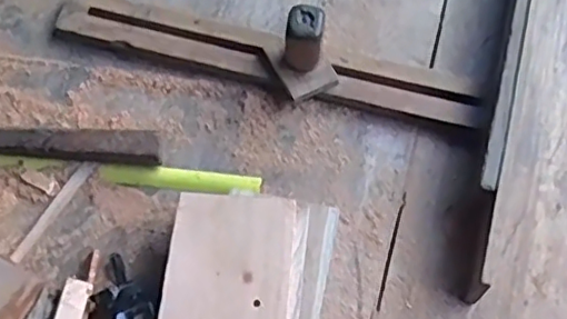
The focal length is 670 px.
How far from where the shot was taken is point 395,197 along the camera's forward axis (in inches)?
25.07

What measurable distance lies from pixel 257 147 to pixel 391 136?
135 mm

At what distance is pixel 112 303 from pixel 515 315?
1.141ft

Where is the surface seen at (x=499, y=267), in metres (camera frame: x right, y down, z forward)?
(0.192, 0.096, 0.598)

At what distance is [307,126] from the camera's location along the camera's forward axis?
677 mm

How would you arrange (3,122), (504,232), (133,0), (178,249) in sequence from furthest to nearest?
(133,0), (3,122), (504,232), (178,249)

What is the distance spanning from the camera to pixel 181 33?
712 millimetres

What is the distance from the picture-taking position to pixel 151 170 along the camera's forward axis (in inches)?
25.58

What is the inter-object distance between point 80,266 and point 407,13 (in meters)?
0.442

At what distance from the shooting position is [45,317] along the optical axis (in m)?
0.553

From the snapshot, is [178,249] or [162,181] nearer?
[178,249]

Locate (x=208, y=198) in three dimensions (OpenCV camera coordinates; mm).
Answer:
(-66, 34, 583)

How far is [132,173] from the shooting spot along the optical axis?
64.9 centimetres

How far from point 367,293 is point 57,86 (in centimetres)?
38.7

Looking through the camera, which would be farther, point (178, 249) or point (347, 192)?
point (347, 192)

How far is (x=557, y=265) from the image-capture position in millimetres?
609

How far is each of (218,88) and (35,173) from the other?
0.667 ft

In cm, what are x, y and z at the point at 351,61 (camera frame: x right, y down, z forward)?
(7.0, -10.0, 69.2)

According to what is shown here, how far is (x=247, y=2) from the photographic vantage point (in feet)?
2.471

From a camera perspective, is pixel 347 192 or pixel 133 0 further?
pixel 133 0

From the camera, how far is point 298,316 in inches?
21.86

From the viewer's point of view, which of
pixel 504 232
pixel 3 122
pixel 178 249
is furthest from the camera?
pixel 3 122

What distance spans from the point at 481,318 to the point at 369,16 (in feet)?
1.148
